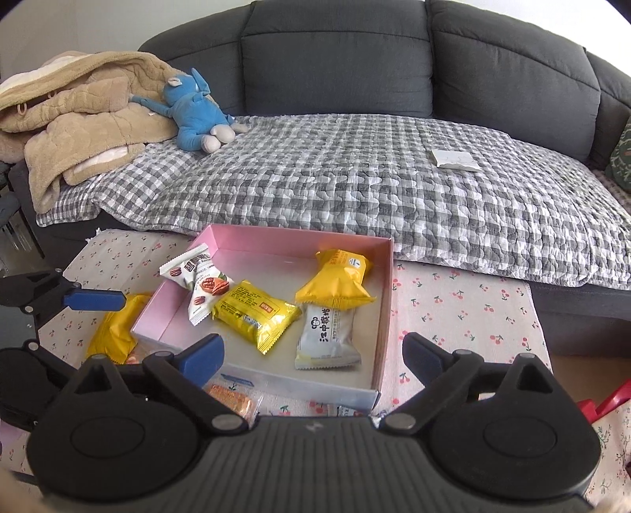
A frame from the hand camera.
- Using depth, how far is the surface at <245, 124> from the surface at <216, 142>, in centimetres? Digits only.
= 16.6
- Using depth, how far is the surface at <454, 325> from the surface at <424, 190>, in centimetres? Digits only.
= 18.9
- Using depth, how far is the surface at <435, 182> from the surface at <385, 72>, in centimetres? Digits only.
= 49.0
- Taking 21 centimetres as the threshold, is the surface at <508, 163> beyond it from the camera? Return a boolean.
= True
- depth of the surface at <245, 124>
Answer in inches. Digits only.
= 29.2
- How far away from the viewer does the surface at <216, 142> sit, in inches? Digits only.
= 24.5
